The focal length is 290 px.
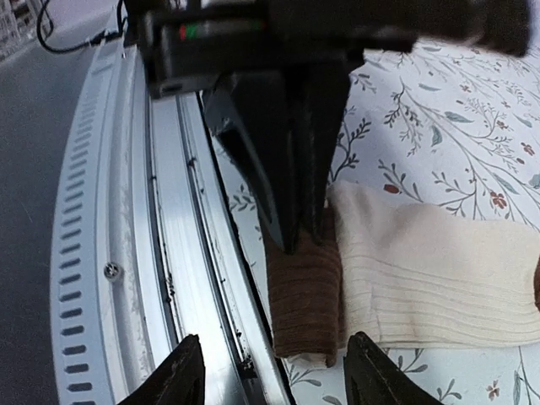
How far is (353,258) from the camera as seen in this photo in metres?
0.14

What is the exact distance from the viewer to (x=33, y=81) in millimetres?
295

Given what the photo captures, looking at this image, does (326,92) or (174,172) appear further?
(174,172)

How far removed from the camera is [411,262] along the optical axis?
0.483ft

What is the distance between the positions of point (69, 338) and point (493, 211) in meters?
0.28

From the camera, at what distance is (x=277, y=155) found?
0.341 feet

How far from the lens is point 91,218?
0.17 meters

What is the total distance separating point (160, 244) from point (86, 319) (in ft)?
0.21

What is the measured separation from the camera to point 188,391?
7.7 centimetres

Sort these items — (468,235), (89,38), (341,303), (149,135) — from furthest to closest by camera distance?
1. (89,38)
2. (149,135)
3. (468,235)
4. (341,303)

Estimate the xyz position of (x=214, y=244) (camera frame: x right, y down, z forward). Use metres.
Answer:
(-0.032, 0.025, 0.160)

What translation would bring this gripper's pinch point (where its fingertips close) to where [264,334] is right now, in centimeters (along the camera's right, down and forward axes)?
(-0.5, 1.4, 3.8)

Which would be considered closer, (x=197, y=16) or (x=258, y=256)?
(x=197, y=16)

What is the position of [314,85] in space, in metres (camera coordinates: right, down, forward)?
(0.016, -0.042, 0.100)

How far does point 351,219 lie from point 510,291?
11.8 centimetres

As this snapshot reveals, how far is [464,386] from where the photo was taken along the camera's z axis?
106 mm

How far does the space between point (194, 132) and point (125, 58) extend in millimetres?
187

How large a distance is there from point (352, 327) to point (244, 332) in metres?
0.05

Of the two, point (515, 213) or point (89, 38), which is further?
point (89, 38)

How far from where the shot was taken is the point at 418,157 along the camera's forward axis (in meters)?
0.19

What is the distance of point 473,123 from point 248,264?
231 mm

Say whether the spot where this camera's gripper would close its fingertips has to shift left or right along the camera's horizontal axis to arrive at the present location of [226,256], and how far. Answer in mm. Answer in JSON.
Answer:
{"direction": "left", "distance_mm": 26}

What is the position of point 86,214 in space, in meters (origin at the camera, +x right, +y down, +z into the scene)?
(-0.127, 0.010, 0.170)

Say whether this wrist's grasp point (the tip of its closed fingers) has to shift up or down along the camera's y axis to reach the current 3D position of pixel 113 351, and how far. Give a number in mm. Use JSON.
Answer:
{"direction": "down", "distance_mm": 28}

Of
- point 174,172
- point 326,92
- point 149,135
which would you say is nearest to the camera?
point 326,92

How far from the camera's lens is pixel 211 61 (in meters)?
0.08

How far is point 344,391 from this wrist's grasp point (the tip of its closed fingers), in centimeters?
5.5
